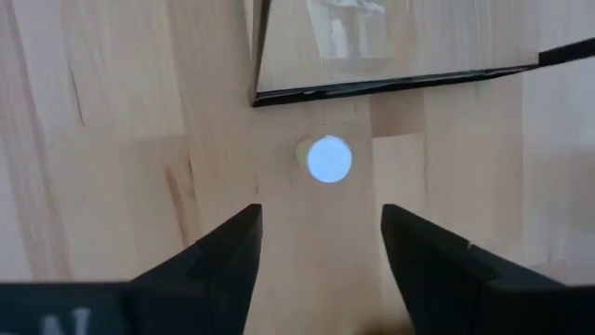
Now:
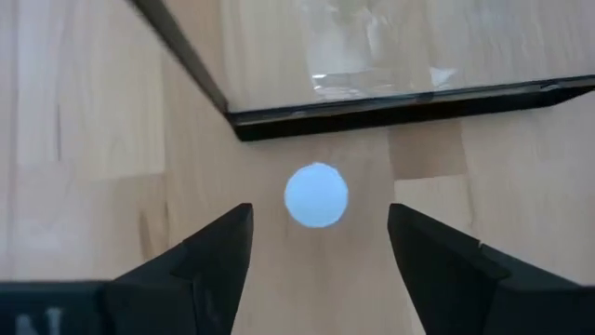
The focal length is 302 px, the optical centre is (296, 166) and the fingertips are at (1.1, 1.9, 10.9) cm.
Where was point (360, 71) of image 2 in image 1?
[358, 60]
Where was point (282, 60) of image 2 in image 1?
[296, 49]
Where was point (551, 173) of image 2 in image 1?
[484, 131]
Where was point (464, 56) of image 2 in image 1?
[437, 47]
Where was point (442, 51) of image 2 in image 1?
[421, 43]
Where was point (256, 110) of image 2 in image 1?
[277, 90]
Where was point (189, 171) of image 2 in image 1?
[207, 132]
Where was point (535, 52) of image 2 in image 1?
[484, 45]
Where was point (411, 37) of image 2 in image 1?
[399, 29]
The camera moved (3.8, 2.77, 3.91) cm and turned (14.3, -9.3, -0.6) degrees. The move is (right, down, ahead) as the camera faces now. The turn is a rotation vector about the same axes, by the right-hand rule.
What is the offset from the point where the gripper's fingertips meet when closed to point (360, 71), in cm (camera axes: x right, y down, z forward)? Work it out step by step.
Match in image 1: (358, 60)
Lens distortion: small
With the camera's turn undone = (358, 60) rotated by (-14.3, 9.3, 0.6) degrees = (407, 137)
Parallax in y = 137 − 71 = 66 px
Pixels from centre = 137 − 166 = -29 px
Depth = (focal length × move down − pixels from centre × move ahead) ÷ parallax = (302 × 2.77 − (-29) × 3.91) ÷ 66 = (836.54 − (-113.39)) ÷ 66 = 949.93 ÷ 66 = 14.4 cm
Right of the camera = (x − centre x) × depth ÷ focal length = (360 − 296) × 14.4 ÷ 302 = 3.1 cm
Down from the camera = (y − centre y) × depth ÷ focal length = (71 − 166) × 14.4 ÷ 302 = -4.5 cm
Offset = (right, down, depth) − fingertips = (3.1, -4.5, 14.4) − (1.1, 1.9, 10.9) = (2.0, -6.4, 3.5) cm
If I closed now, would that point be between the fingertips? no
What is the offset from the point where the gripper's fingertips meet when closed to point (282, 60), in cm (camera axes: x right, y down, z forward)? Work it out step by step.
Match in image 1: (296, 49)
Lens distortion: small
With the camera's turn undone = (296, 49) rotated by (-14.3, 9.3, 0.6) degrees = (345, 129)
Parallax in y = 129 − 60 = 69 px
Pixels from centre = 129 − 166 = -37 px
Depth = (focal length × move down − pixels from centre × move ahead) ÷ parallax = (302 × 2.77 − (-37) × 3.91) ÷ 69 = (836.54 − (-144.67)) ÷ 69 = 981.21 ÷ 69 = 14.2 cm
Right of the camera = (x − centre x) × depth ÷ focal length = (282 − 296) × 14.2 ÷ 302 = -0.7 cm
Down from the camera = (y − centre y) × depth ÷ focal length = (60 − 166) × 14.2 ÷ 302 = -5.0 cm
Offset = (right, down, depth) − fingertips = (-0.7, -5.0, 14.2) − (1.1, 1.9, 10.9) = (-1.8, -6.9, 3.3) cm
If I closed now, would that point be between the fingertips? no
